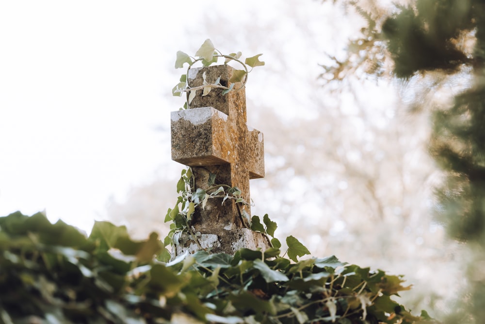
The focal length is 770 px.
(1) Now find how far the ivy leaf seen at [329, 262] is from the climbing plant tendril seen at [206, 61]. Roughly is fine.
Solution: 0.7 m
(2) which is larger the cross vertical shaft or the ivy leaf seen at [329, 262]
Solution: The cross vertical shaft
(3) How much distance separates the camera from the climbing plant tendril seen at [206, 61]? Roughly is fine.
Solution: 1.9 m
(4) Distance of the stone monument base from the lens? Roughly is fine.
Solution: 1.8 m
